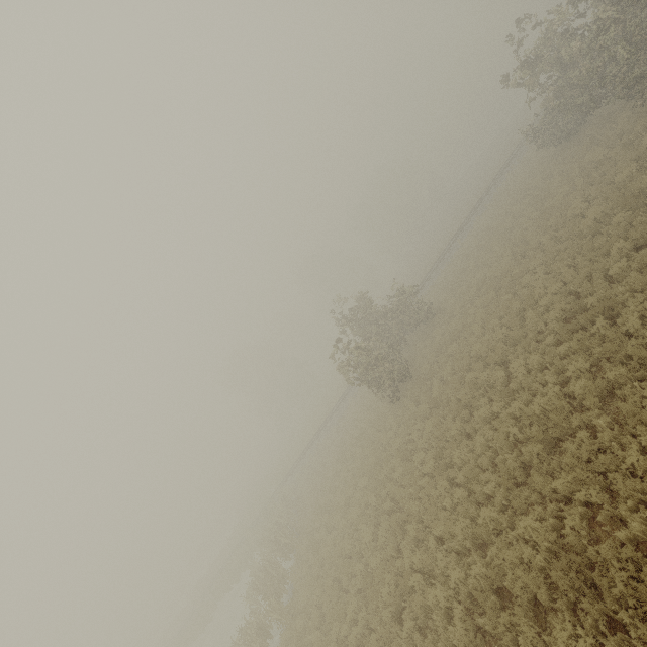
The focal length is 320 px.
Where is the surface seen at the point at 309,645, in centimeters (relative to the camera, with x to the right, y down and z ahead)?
(-56, 1326, 1332)

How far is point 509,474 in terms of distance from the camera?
9.61 metres

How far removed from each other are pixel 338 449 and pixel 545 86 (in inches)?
1178

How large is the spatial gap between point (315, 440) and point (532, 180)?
3080 centimetres

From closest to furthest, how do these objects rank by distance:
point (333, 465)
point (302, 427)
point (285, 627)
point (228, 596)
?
point (285, 627) → point (333, 465) → point (228, 596) → point (302, 427)

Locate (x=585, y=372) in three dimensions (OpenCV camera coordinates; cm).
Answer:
(758, 142, 935)

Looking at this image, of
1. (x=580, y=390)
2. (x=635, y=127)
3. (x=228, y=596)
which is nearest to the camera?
(x=580, y=390)

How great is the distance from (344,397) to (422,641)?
26.4 metres

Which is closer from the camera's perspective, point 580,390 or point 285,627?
point 580,390

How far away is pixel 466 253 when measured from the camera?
28016 mm

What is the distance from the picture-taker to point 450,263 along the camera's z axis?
103 ft

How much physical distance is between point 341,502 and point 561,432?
44.0ft

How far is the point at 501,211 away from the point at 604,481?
24281 mm

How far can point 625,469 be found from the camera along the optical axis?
275 inches

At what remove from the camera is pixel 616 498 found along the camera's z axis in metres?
6.95

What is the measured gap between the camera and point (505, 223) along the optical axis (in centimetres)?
2361

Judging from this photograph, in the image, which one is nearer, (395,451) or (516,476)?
(516,476)

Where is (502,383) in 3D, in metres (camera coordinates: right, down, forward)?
(7.06, 2.37, 12.73)

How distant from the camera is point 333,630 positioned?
11.9m

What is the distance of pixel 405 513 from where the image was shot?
12273 millimetres

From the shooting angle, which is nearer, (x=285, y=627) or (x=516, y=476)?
(x=516, y=476)
